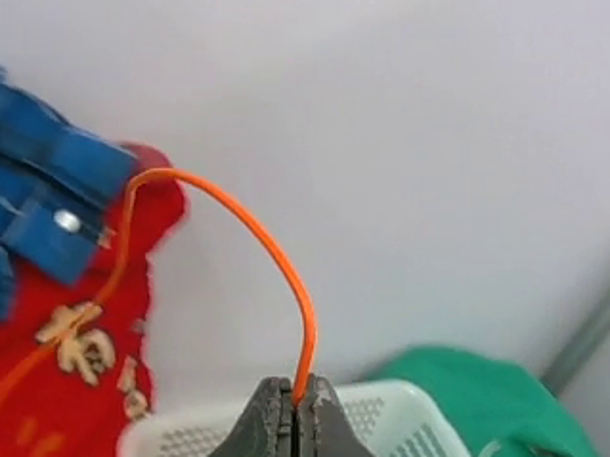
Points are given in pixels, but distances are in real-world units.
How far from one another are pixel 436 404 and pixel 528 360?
0.808 ft

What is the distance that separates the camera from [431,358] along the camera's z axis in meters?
0.898

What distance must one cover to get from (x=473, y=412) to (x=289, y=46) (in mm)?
454

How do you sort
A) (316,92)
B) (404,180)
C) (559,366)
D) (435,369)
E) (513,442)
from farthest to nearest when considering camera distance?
1. (559,366)
2. (435,369)
3. (513,442)
4. (404,180)
5. (316,92)

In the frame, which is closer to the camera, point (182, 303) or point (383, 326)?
point (182, 303)

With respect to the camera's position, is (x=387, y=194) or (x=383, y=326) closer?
(x=387, y=194)

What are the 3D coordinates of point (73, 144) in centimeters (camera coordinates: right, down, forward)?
(-17.1, -6.1, 55.6)

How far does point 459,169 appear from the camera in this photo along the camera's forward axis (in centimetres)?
76.9

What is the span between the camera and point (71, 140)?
55.7 centimetres

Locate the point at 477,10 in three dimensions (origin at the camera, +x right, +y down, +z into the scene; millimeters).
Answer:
(149, -187, 667)

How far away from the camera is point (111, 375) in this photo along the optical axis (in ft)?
1.999

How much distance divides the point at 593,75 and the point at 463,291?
0.279m

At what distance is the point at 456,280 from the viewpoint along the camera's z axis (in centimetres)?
87.2

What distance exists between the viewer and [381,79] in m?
0.677

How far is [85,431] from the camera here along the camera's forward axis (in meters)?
0.571

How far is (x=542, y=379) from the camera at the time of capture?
1.050 meters

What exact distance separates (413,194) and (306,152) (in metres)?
0.136

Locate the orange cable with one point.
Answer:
(245, 213)
